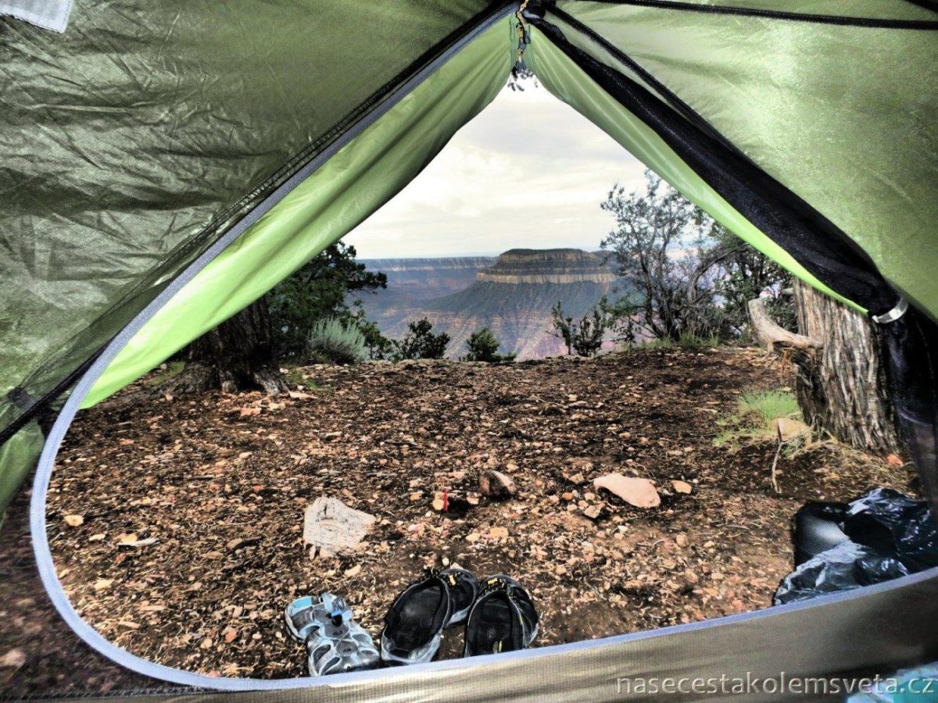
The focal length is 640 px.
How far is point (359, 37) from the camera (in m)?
0.973
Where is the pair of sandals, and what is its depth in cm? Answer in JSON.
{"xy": [452, 608], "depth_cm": 115.7}
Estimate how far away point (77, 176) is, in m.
0.803
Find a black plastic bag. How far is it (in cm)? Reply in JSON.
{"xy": [838, 572], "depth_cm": 106.1}
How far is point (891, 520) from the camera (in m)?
1.114
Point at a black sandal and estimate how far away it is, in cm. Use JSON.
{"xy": [426, 615], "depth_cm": 114.6}
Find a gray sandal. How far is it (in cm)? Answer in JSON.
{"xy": [330, 636], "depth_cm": 110.4}
